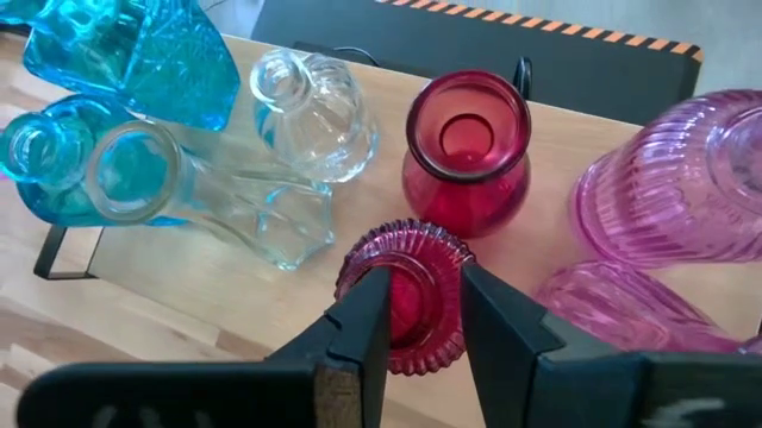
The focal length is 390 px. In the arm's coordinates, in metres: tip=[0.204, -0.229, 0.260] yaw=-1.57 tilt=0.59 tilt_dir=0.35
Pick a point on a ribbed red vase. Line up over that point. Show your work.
Ribbed red vase: at (405, 295)
Spot straight below the gripper: (426, 279)
Error right in the image ≈ -0.006 m
Error up in the image ≈ -0.004 m
Image right, in the arm's axes = (cos(yaw), sin(yaw)) = (cos(-1.57), sin(-1.57)) = (0.001, -1.000)
Image up, in the arm's axes = (-sin(yaw), cos(yaw)) = (1.000, 0.001)
Move = error right × image right + error up × image up = -0.006 × (0.001, -1.000) + (-0.004) × (1.000, 0.001) = (-0.004, 0.006) m
New position = tip + move = (0.204, -0.229) + (-0.004, 0.006) = (0.200, -0.223) m
Length of the move = √((-0.004)² + 0.006²) = 0.007 m
Lined up already (within 0.02 m)? 0.007 < 0.02, so yes
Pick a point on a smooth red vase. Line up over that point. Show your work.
Smooth red vase: at (464, 155)
Spot straight below the gripper: (426, 279)
Error right in the image ≈ 0.011 m
Error up in the image ≈ 0.047 m
Image right, in the arm's axes = (cos(yaw), sin(yaw)) = (cos(-1.57), sin(-1.57)) = (0.001, -1.000)
Image up, in the arm's axes = (-sin(yaw), cos(yaw)) = (1.000, 0.001)
Move = error right × image right + error up × image up = 0.011 × (0.001, -1.000) + 0.047 × (1.000, 0.001) = (0.047, -0.011) m
New position = tip + move = (0.204, -0.229) + (0.047, -0.011) = (0.251, -0.240) m
Length of the move = √(0.047² + (-0.011)²) = 0.048 m
Lined up already (within 0.02 m)? 0.048 ≥ 0.02, so no
